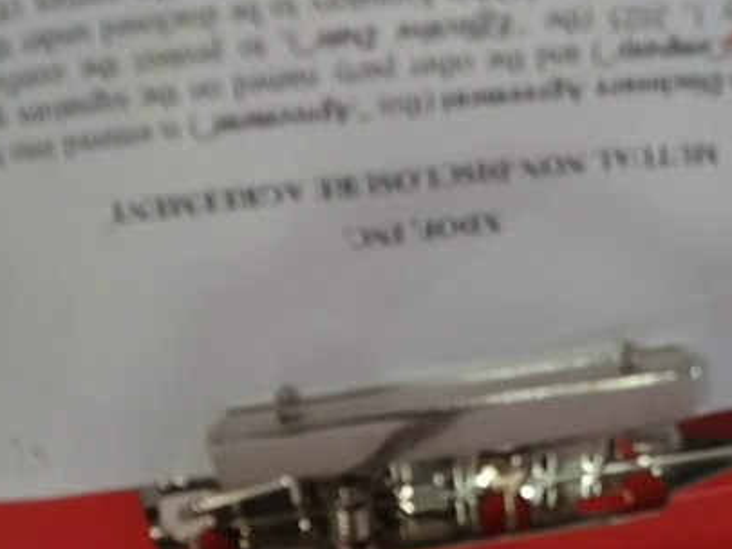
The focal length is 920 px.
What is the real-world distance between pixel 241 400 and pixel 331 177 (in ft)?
0.124

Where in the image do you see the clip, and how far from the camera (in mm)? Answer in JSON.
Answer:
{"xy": [450, 466], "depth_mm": 135}

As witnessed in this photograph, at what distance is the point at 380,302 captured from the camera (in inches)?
4.92

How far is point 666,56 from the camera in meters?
0.110

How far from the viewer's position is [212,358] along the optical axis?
12.8 centimetres

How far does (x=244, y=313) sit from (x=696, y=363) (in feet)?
0.226

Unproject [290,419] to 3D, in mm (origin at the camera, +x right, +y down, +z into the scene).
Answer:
(-11, 22, 130)

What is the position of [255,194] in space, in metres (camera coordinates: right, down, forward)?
(-0.014, -0.011, 0.117)

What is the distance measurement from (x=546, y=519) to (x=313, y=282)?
5.4 cm

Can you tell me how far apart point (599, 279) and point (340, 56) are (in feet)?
0.159

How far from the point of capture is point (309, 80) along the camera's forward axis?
110 mm

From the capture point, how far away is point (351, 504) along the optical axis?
134 millimetres

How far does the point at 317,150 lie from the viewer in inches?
4.51

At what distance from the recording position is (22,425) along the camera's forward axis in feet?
0.432

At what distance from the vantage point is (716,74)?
4.38 inches
